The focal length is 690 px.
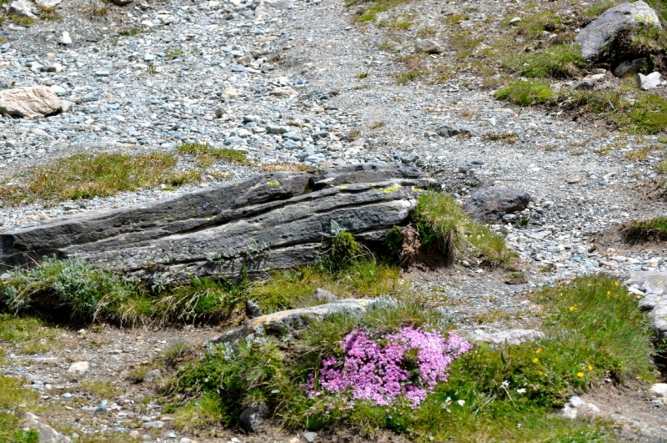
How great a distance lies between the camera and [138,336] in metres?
9.69

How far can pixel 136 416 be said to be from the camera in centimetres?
763

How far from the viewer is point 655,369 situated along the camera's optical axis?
791 cm

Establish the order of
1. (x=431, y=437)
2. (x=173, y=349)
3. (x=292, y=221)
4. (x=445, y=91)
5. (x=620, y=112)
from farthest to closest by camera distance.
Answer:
(x=445, y=91), (x=620, y=112), (x=292, y=221), (x=173, y=349), (x=431, y=437)

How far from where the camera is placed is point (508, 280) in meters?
10.6

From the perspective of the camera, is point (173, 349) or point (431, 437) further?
point (173, 349)

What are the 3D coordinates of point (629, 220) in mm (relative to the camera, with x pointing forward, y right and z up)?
(12539, 5380, 15)

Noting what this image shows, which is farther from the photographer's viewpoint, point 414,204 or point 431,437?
point 414,204

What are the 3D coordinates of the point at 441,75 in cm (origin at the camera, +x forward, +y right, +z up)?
(2195, 344, 465)

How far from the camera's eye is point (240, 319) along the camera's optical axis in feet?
32.3

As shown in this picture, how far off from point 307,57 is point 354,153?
7.78m

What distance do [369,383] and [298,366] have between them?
2.79ft

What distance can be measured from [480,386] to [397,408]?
2.99ft

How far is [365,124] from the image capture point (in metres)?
19.4

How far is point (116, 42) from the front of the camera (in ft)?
85.9

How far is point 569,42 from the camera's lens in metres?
21.6

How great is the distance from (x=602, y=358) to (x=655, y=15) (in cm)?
1701

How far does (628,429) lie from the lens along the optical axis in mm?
6480

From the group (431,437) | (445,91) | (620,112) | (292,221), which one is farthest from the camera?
(445,91)

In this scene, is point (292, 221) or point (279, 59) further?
point (279, 59)

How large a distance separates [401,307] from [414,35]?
18.3 m

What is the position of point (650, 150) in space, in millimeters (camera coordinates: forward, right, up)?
(15656, 7211, 1611)

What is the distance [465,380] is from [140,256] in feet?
18.2
